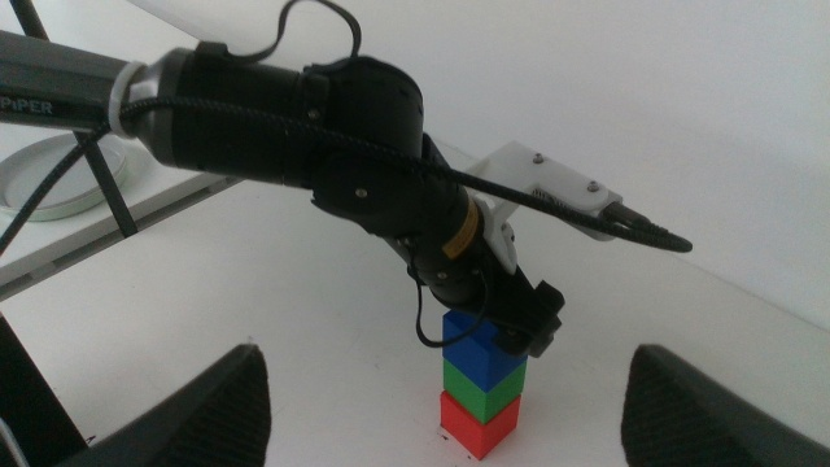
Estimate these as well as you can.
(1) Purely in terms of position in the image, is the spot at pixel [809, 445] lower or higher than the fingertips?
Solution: Lower.
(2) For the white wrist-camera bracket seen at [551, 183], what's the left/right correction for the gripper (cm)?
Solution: 8.0 centimetres right.
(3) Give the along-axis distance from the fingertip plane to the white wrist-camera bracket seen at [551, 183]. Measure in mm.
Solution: 259 millimetres.
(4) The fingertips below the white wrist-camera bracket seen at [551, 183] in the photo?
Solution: Yes.
